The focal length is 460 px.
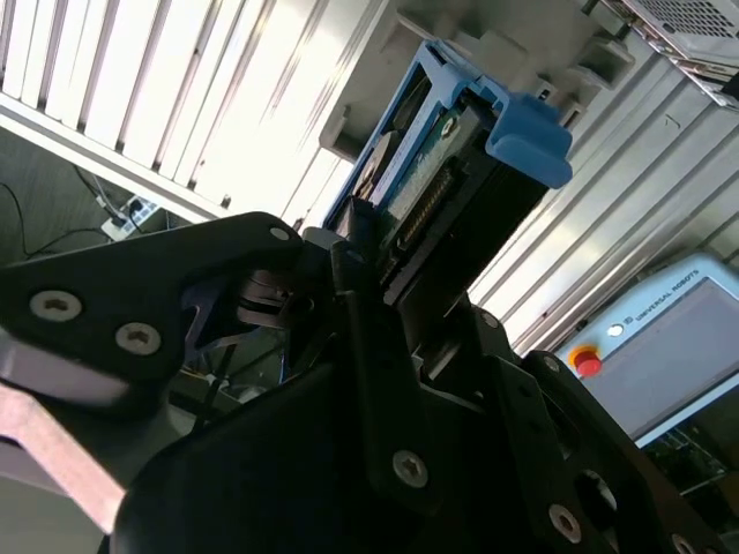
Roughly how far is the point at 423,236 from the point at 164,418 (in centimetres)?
7.1

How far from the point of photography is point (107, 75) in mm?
439

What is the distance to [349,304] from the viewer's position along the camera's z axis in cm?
9.4

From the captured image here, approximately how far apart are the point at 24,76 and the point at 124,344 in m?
0.520

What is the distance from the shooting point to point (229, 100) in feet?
1.470

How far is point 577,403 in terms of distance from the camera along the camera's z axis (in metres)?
0.107

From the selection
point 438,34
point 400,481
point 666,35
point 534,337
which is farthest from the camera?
point 534,337

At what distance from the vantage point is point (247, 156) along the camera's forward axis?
478mm

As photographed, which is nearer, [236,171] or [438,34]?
[438,34]

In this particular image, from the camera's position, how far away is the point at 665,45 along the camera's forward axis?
37.1 cm

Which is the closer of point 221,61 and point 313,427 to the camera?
point 313,427

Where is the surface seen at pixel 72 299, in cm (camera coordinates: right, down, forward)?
(-4.5, 0.4, 6.9)

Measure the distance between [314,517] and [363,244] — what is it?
0.270 ft

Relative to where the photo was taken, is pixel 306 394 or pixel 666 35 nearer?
pixel 306 394

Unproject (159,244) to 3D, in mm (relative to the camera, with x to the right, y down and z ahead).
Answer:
(-40, -6, 89)

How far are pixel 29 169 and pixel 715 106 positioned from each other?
1672 mm

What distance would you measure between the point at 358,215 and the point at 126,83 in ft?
1.340

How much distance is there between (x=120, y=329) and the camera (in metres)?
0.069

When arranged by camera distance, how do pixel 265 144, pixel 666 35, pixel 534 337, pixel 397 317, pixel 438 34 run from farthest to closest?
1. pixel 534 337
2. pixel 265 144
3. pixel 438 34
4. pixel 666 35
5. pixel 397 317

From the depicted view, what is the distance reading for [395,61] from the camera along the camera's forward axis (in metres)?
0.413

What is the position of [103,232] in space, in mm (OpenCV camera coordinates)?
(-861, -138, 1484)

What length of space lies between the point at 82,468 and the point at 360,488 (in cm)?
3.8

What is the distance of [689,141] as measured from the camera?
452mm
